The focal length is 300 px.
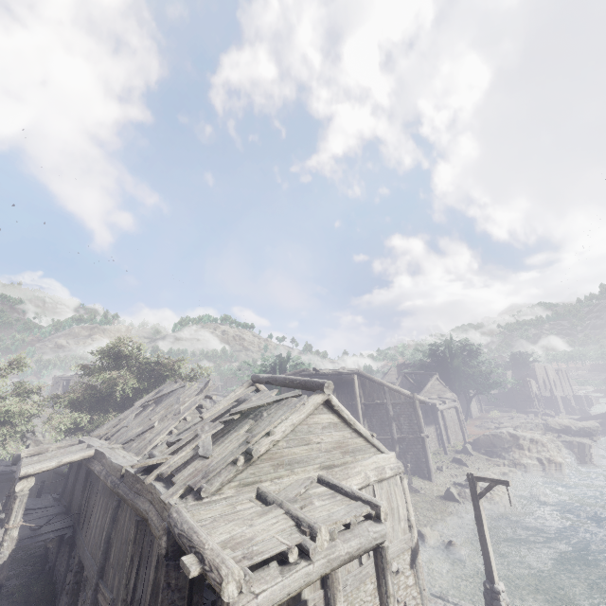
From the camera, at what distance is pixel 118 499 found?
959 centimetres

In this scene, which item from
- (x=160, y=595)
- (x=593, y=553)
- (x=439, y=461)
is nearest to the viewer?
(x=160, y=595)

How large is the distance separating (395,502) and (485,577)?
8.33m

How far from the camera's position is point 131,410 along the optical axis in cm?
1830

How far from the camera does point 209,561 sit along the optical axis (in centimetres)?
528

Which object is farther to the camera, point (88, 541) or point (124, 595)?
point (88, 541)

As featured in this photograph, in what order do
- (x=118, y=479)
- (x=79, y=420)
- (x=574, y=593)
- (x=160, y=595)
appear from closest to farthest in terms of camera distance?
(x=160, y=595) < (x=118, y=479) < (x=574, y=593) < (x=79, y=420)

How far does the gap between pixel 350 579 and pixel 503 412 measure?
60.2 metres

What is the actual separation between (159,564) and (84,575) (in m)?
6.16

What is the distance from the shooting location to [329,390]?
33.1 ft

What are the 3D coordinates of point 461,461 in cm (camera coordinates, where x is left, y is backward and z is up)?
(-1485, -2838, -1485)

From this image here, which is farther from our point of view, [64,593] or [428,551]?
[428,551]

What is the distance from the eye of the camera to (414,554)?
38.0 feet

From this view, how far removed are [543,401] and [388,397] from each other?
173 ft

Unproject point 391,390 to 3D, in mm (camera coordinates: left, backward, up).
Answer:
(-8149, -27891, -8062)

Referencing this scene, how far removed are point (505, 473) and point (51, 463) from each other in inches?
1328

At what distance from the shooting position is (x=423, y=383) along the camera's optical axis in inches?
1806

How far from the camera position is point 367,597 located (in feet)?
31.4

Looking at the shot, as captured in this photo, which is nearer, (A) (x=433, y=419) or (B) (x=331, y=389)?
(B) (x=331, y=389)

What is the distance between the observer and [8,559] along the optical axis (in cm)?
1098

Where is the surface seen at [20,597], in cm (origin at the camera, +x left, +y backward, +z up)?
(1098, -1177, -1146)

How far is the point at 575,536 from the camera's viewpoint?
714 inches

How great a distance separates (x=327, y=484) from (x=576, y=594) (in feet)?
47.2
